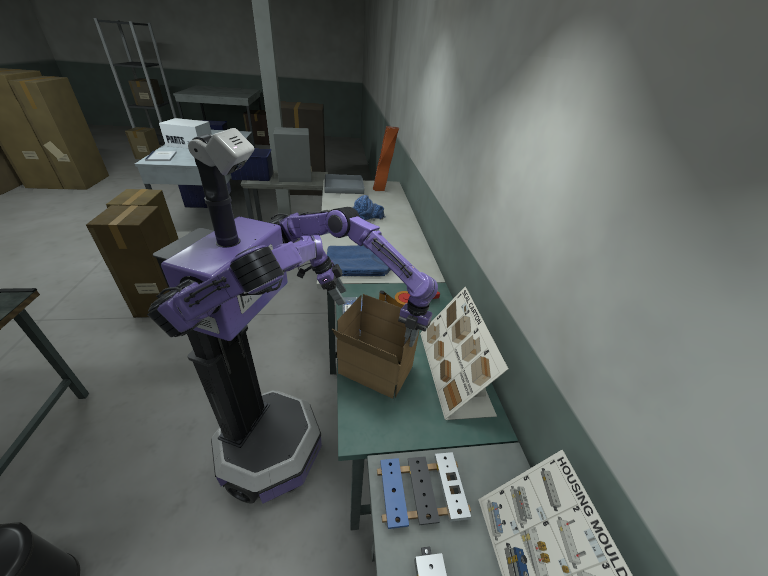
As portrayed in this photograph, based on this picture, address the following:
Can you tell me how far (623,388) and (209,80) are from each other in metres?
8.468

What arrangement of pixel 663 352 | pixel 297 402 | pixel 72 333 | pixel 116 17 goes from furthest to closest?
pixel 116 17 > pixel 72 333 > pixel 297 402 > pixel 663 352

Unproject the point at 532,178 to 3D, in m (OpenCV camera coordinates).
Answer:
(0.461, -0.340, 1.019)

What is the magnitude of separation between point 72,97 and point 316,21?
14.404 feet

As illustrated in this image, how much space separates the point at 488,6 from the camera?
128.9 cm

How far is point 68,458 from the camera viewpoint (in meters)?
1.691

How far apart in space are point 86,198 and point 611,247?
18.014ft

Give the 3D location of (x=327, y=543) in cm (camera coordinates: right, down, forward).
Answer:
(-25.6, 115.9, 148.8)

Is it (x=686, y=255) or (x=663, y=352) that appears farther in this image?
(x=663, y=352)

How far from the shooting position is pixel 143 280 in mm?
2336

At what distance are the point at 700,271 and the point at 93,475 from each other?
8.063 feet

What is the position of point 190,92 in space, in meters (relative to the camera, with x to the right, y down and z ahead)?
(-3.444, -3.479, 5.837)

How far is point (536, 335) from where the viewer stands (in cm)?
101.0

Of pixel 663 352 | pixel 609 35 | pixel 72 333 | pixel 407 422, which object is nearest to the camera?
pixel 663 352

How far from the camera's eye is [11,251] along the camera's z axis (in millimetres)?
3087

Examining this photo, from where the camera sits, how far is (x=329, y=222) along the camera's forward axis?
104.3cm

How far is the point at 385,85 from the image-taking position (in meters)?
3.883

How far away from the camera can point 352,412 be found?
44.84 inches

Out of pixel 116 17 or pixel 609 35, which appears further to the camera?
pixel 116 17

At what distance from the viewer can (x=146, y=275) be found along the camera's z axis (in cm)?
231.5

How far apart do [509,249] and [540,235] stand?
18.0cm

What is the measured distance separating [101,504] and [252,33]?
7.688 m

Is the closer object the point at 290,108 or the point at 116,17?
the point at 290,108
